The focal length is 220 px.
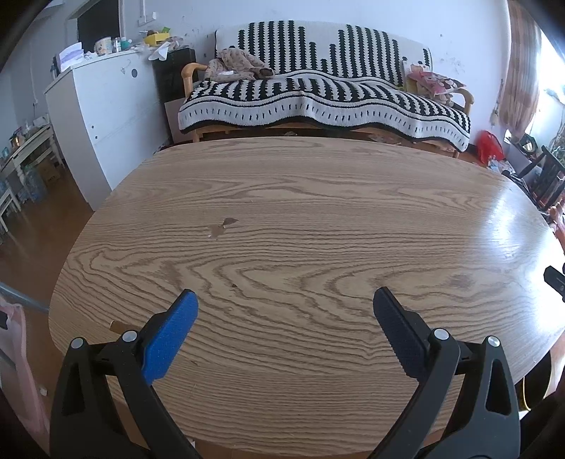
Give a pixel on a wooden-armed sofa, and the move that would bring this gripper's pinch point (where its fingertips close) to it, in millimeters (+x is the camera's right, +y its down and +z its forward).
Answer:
(318, 92), offset (160, -660, 709)

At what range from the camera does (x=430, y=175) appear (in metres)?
0.361

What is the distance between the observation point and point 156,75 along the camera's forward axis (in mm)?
1049

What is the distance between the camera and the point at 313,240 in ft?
0.824

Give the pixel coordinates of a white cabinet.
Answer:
[102, 117]

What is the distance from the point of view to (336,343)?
16.8 centimetres

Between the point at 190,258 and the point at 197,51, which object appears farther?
the point at 197,51

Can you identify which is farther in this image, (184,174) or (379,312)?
(184,174)

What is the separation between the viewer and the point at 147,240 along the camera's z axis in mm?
254

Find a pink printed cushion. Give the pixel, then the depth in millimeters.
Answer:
(434,83), 847 millimeters

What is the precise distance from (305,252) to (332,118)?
87.5 centimetres

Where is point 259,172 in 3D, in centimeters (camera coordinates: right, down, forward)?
(-4.1, -9.6, 35.5)

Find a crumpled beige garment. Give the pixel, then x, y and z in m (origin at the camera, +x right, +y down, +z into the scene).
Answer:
[237,65], at (-0.278, -0.986, 1.015)

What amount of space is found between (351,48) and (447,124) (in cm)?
79.8

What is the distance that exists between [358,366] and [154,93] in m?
1.719

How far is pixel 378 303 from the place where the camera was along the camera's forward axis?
0.101 meters

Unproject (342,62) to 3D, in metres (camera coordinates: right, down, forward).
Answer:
(0.391, -1.100, 1.077)

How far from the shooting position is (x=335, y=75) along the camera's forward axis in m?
1.120

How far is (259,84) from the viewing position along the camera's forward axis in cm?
86.2

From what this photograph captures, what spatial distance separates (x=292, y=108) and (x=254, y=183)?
2.382 feet

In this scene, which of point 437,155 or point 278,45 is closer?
point 437,155
